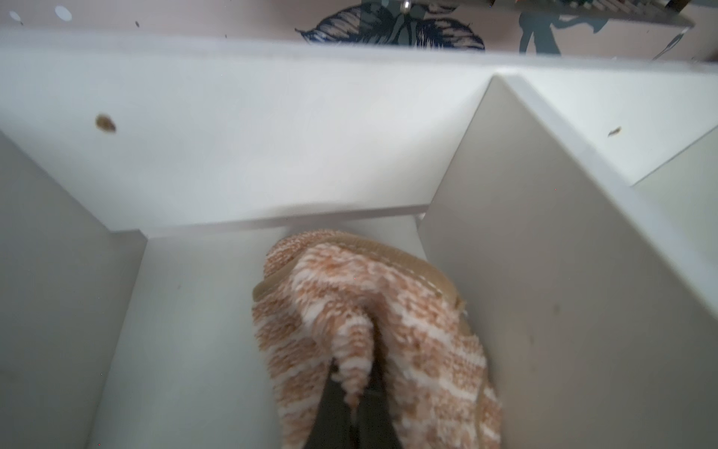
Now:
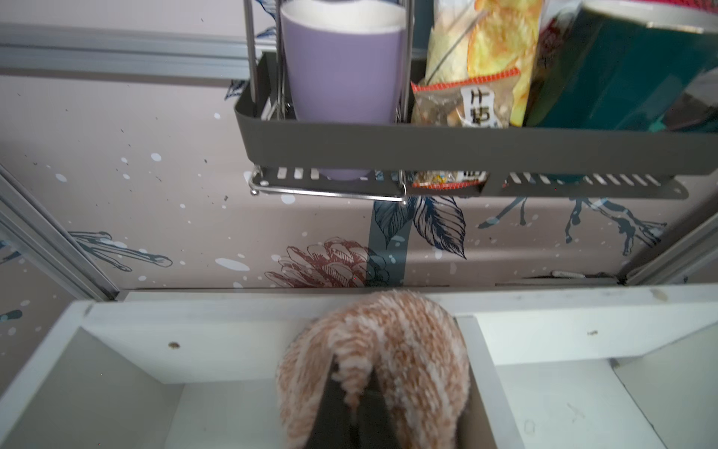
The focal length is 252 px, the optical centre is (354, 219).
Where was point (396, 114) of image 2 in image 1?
out of view
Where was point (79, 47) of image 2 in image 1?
out of view
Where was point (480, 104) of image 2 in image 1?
out of view
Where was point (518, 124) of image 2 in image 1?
out of view
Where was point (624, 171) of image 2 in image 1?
out of view
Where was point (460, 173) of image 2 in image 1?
out of view
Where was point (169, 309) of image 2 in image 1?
[88, 35]
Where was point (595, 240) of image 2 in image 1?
hidden
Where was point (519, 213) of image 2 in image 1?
hidden
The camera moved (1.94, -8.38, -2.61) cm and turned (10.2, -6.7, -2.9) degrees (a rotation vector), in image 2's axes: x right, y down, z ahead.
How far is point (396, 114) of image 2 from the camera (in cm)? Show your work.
Same point in image 1: out of view, so can't triangulate
Depth by eye ≈ 18.2 cm
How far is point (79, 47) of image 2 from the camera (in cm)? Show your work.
Same point in image 1: out of view, so can't triangulate
Depth by eye ≈ 23.9 cm
